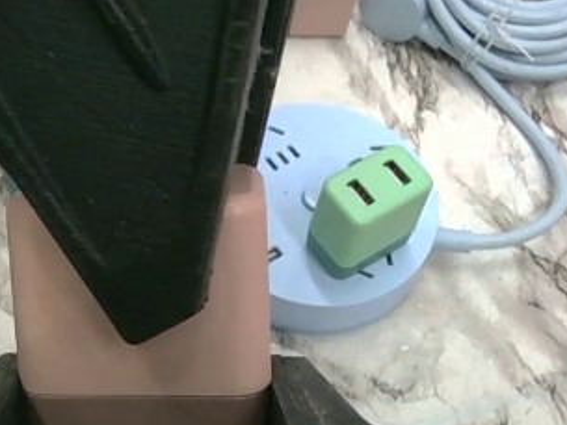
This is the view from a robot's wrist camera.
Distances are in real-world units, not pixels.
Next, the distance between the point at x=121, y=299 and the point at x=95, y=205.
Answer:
0.6 inches.
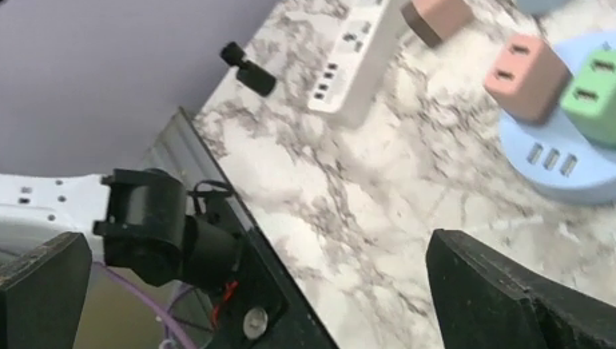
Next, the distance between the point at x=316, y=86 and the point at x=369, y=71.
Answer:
2.2 inches.
